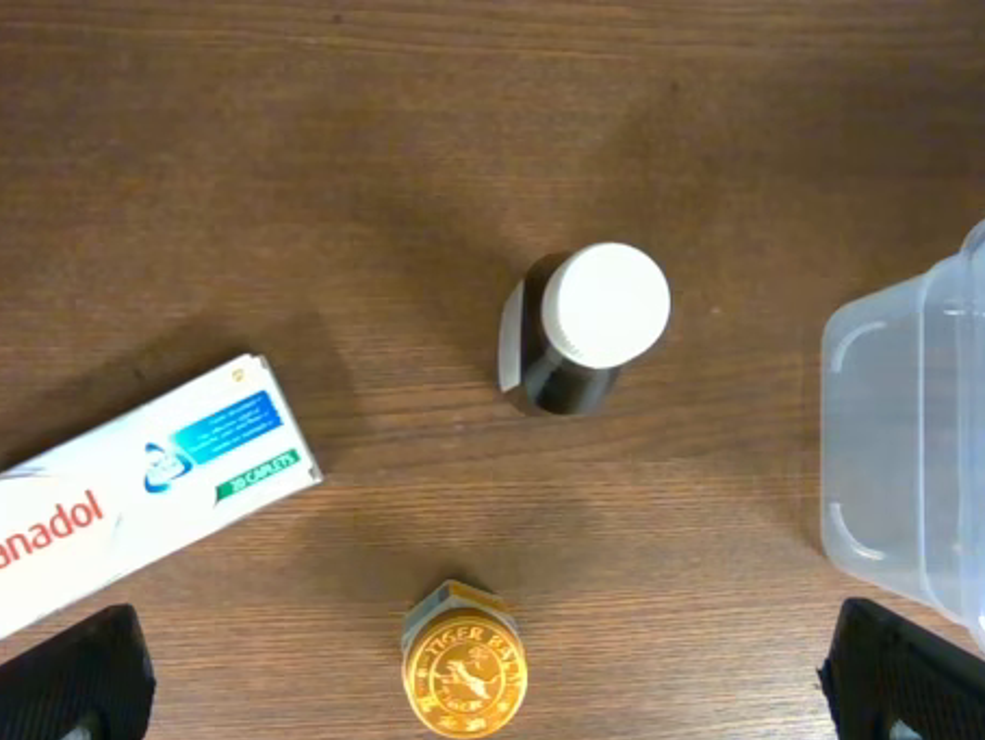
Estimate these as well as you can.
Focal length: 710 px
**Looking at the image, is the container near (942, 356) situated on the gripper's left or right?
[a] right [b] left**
a

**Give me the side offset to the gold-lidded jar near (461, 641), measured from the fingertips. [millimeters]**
left by 10 mm

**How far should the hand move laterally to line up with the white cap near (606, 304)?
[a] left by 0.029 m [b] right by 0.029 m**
b

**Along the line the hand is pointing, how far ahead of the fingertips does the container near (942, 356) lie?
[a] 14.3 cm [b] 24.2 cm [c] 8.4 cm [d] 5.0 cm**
a

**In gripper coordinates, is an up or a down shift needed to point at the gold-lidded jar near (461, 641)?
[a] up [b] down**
b

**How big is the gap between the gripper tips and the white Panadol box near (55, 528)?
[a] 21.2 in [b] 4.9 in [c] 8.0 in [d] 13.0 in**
c

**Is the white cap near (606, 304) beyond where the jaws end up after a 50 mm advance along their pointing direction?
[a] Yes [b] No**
a

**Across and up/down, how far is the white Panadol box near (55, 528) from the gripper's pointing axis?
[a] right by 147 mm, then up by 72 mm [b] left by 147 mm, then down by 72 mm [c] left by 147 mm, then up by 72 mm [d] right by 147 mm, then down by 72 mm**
b

